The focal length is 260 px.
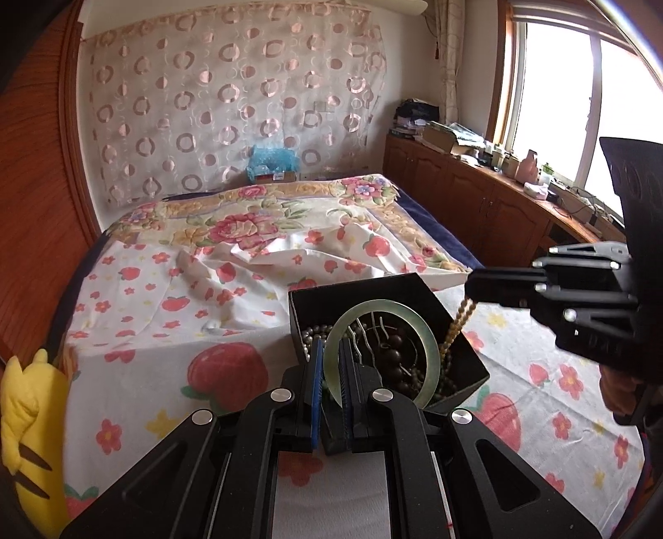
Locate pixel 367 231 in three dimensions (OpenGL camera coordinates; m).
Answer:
(0.109, 0.152, -0.744)

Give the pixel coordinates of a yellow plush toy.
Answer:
(25, 419)

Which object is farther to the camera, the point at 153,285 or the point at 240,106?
the point at 240,106

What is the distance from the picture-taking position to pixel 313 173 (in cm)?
191.7

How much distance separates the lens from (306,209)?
3.524 ft

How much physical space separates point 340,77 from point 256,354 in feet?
6.598

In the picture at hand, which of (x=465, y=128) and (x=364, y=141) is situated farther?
(x=364, y=141)

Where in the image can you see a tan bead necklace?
[452, 332]

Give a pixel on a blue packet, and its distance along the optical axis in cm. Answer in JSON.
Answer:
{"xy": [269, 162], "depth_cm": 170.4}

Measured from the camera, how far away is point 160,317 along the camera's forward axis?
51.1cm

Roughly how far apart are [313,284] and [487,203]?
1178mm

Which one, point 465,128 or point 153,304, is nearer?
point 153,304

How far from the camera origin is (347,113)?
1.661m

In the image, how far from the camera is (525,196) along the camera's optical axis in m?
0.977

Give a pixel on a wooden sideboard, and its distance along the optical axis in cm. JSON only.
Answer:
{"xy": [489, 203], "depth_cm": 121.0}

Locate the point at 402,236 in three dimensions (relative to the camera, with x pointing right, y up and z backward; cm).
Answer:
(28.0, 17.8, -96.5)

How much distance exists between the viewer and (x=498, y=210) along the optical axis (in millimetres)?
1162

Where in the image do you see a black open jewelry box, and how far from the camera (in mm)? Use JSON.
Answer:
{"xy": [414, 290], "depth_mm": 240}

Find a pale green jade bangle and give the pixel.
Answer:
[431,344]

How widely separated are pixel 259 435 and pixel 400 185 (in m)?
2.150

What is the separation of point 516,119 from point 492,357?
2.029 m

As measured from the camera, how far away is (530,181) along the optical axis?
1.081 meters

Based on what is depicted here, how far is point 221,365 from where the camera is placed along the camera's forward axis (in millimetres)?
212
